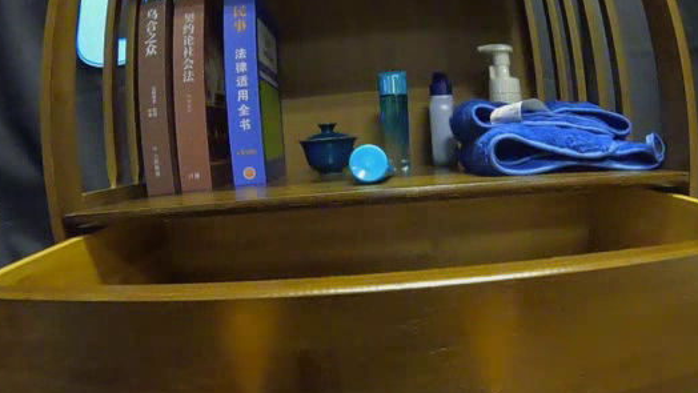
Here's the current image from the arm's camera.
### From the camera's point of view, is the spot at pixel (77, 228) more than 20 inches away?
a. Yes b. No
b. No

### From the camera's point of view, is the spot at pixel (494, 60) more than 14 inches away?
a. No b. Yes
b. Yes

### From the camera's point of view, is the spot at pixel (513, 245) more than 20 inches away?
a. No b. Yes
a. No

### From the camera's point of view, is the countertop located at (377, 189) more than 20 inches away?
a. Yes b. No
b. No

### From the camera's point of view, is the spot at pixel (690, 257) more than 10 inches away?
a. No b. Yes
a. No

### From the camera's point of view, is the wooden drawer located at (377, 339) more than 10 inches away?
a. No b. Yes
a. No

